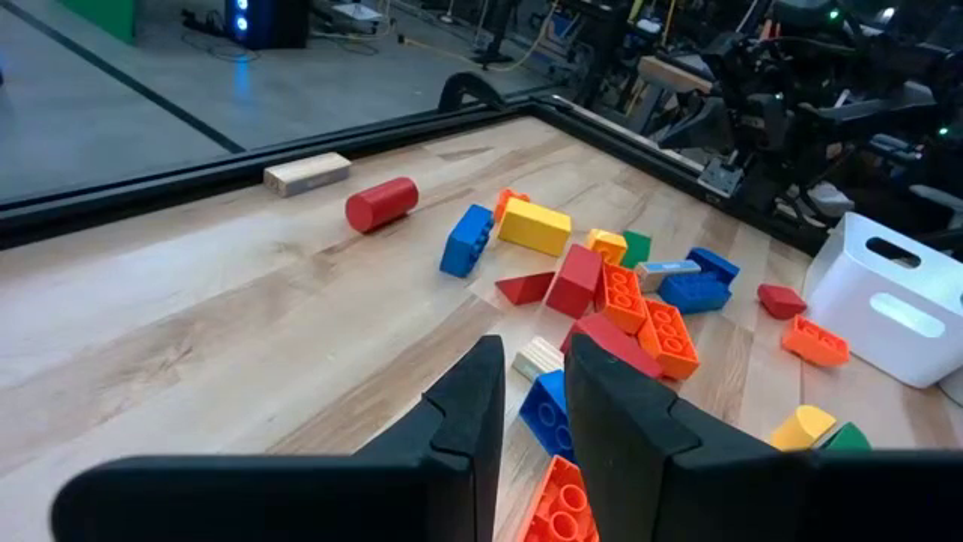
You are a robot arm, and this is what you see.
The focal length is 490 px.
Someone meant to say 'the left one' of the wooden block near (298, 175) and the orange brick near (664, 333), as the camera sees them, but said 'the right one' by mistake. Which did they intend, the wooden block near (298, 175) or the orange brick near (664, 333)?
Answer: the wooden block
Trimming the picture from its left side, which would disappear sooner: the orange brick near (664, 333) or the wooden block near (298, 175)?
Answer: the wooden block
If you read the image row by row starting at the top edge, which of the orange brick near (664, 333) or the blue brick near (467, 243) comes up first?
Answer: the blue brick
